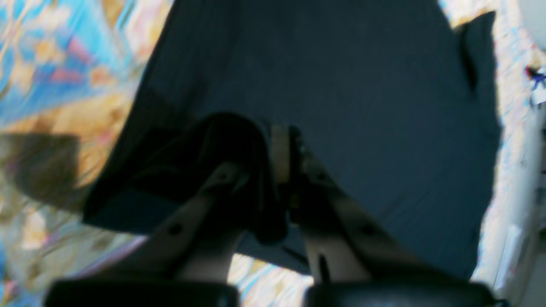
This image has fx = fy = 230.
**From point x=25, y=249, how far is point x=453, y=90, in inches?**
20.2

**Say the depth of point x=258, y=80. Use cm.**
18.5

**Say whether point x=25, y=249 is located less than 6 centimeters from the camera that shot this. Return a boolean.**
False

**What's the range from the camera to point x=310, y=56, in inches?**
8.3

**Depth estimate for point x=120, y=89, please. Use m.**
0.135

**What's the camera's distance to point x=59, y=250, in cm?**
12.6

